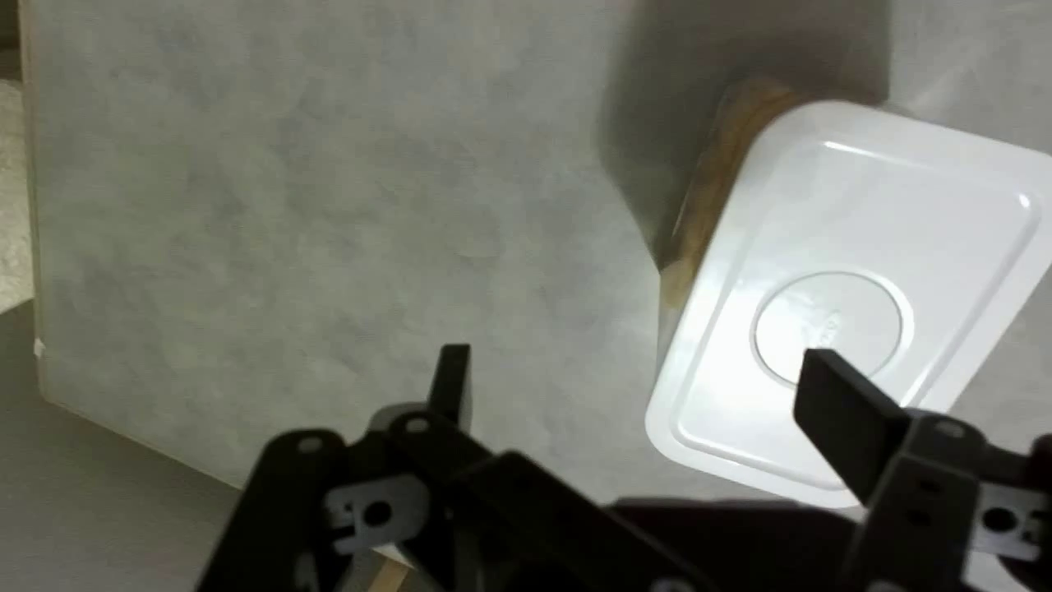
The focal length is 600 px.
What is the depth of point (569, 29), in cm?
35.5
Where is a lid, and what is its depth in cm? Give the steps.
Position in the image: (878, 256)
Opposite edges: (707, 248), (985, 356)
Size in the image = sqrt((985 - 707)^2 + (356 - 248)^2) = 298 px
Physical size: about 11.1 cm
Depth = focal length * physical size / size in the image = 600 * 11.1 / 298 = 22.3 cm
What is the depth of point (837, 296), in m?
0.225
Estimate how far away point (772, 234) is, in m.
0.220
